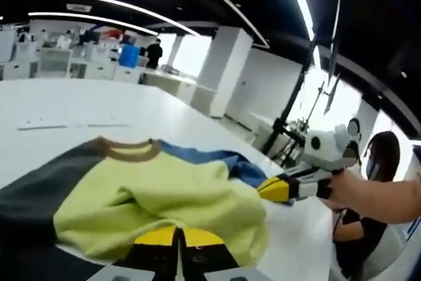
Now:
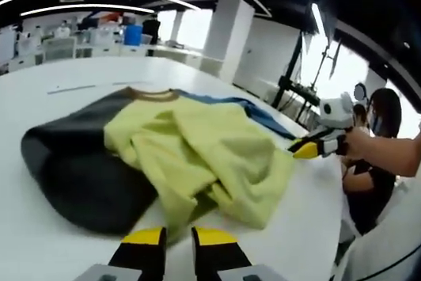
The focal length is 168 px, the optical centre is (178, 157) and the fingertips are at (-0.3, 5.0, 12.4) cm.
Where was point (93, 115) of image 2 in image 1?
[51, 185]
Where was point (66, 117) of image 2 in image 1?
[22, 183]
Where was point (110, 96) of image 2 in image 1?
[77, 152]
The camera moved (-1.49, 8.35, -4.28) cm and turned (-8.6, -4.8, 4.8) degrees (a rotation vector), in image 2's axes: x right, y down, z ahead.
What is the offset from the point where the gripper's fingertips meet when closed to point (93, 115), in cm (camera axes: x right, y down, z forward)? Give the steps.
Same point in image 1: (51, 185)
Lens distortion: too large to triangulate
Depth ≈ 22.4 cm
Right of the camera ≈ -12.7 cm
Down from the camera ≈ -6.2 cm
Offset = (right, down, depth) − fingertips = (-12.7, -6.2, 22.4) − (-0.3, 5.0, 12.4) = (-12.4, -11.2, 10.0) cm
Between the fingers? no
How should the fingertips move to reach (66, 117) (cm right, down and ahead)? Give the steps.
Same point in image 1: (22, 183)
Lens distortion: too large to triangulate
Depth ≈ 20.1 cm
Right of the camera ≈ -16.3 cm
Down from the camera ≈ -5.8 cm
Offset = (right, down, depth) − fingertips = (-16.3, -5.8, 20.1) − (-0.3, 5.0, 12.4) = (-16.0, -10.8, 7.7) cm
Between the fingers? no
